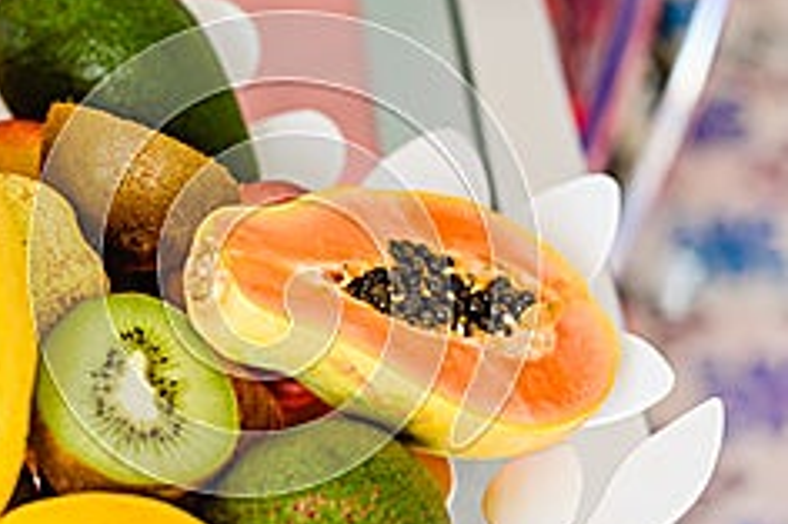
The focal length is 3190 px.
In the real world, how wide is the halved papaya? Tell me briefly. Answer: Around 66 millimeters, I'd say.
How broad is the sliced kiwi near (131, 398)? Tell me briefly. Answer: 59 millimeters wide.
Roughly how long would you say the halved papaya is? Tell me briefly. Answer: 127 millimeters end to end.
